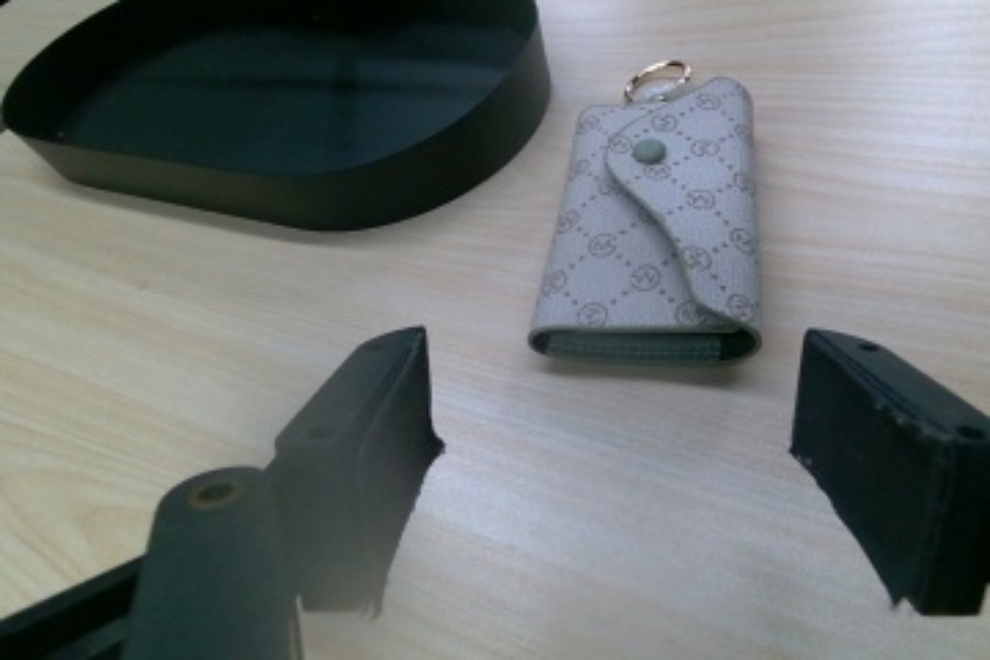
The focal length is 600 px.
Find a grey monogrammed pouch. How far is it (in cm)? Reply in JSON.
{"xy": [647, 298], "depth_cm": 16.5}
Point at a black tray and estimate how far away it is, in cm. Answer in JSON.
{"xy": [312, 116], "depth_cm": 28.8}
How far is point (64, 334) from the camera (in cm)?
23.1
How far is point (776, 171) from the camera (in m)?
0.213
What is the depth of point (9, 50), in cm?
41.3
